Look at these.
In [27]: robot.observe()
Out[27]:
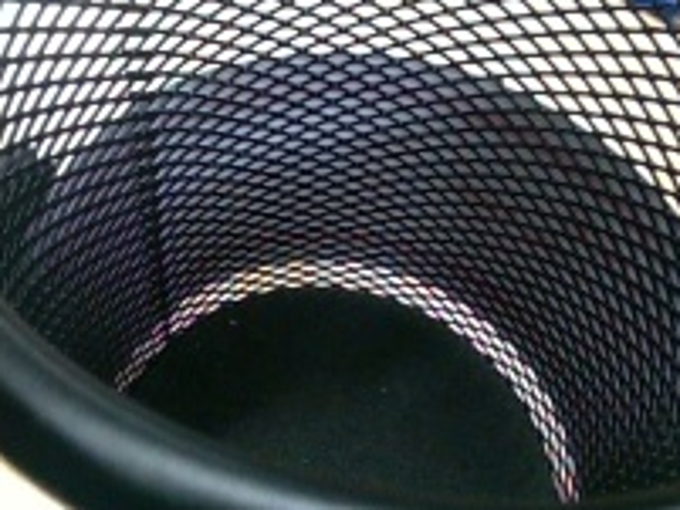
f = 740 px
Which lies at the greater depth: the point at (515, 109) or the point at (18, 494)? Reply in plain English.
Of the two, the point at (515, 109) and the point at (18, 494), the farther is the point at (18, 494).
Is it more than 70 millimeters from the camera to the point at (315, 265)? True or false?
true
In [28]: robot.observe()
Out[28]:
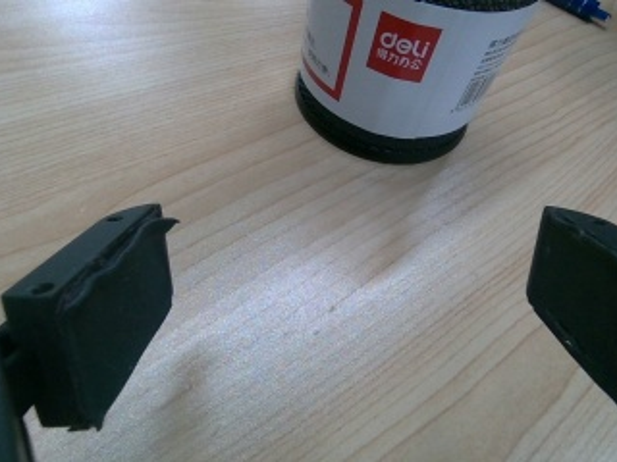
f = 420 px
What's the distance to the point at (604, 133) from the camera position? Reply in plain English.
In this image, the depth of the point at (604, 133) is roughly 209 millimeters.
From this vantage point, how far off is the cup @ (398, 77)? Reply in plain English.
The camera's distance to the cup @ (398, 77) comes out to 144 millimeters.
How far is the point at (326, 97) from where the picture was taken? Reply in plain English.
Looking through the camera, the point at (326, 97) is about 167 millimeters away.
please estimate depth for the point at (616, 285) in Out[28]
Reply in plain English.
The depth of the point at (616, 285) in Out[28] is 70 millimeters.
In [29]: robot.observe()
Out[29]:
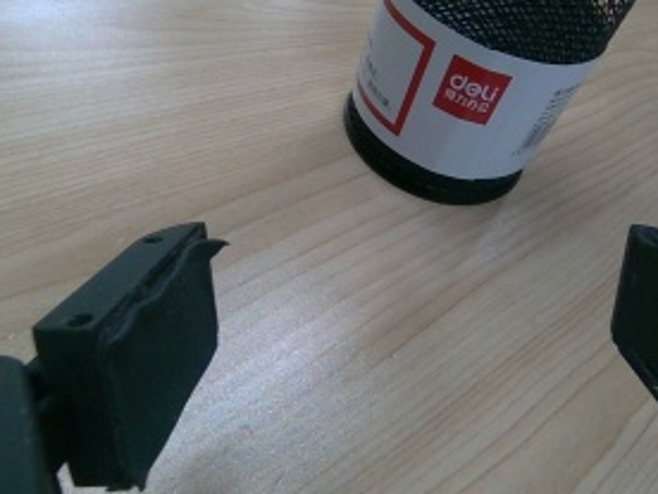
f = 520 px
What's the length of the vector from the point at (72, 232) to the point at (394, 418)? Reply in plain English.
The segment joining the point at (72, 232) and the point at (394, 418) has a length of 115 millimeters.
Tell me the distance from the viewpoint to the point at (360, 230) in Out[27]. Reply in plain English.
The point at (360, 230) in Out[27] appears at a camera distance of 154 millimeters.
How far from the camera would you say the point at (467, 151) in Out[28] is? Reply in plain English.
The distance between the lens and the point at (467, 151) in Out[28] is 188 millimeters.
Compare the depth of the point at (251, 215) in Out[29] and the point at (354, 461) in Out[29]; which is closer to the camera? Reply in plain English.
Comparing the point at (251, 215) in Out[29] with the point at (354, 461) in Out[29], the nearer to the camera is the point at (354, 461) in Out[29].
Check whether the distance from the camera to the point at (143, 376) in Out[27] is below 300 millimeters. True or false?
true
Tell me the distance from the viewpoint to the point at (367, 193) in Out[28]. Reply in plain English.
From the look of it, the point at (367, 193) in Out[28] is 168 millimeters from the camera.
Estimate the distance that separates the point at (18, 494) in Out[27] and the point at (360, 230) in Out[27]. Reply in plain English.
distance from the point at (18, 494) in Out[27] to the point at (360, 230) in Out[27] is roughly 103 millimeters
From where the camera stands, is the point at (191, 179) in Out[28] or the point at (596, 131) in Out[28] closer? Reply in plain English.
Between the point at (191, 179) in Out[28] and the point at (596, 131) in Out[28], the one closer to the camera is the point at (191, 179) in Out[28].
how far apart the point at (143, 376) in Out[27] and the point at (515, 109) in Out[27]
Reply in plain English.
The point at (515, 109) in Out[27] lies at a distance from the point at (143, 376) in Out[27] of about 84 millimeters.
